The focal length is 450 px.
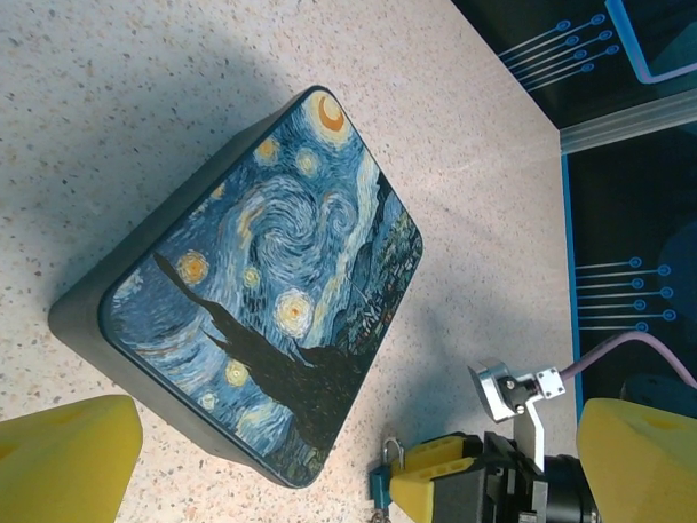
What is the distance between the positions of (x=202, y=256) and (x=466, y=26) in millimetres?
544

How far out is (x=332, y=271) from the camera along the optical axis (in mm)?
233

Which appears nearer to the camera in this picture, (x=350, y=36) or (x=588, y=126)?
(x=350, y=36)

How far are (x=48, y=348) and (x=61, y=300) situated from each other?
23mm

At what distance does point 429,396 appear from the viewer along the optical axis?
0.413 meters

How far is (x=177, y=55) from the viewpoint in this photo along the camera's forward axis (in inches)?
10.44

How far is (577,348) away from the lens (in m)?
0.766

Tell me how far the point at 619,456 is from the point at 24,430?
0.336ft

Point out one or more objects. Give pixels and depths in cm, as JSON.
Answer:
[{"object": "tin", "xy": [261, 291], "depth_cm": 19.9}]

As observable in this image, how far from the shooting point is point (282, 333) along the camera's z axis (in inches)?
8.06

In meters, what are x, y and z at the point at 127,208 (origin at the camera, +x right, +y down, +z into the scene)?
(-0.116, -0.028, 0.234)

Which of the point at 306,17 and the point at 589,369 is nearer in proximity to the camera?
the point at 306,17

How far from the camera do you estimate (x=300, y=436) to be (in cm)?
20.5

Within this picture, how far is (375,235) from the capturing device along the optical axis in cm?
26.3

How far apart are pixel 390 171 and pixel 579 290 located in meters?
0.561

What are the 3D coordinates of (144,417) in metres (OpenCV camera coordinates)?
(-0.104, 0.080, 0.228)

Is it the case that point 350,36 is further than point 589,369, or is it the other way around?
point 589,369

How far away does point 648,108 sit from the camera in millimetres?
756
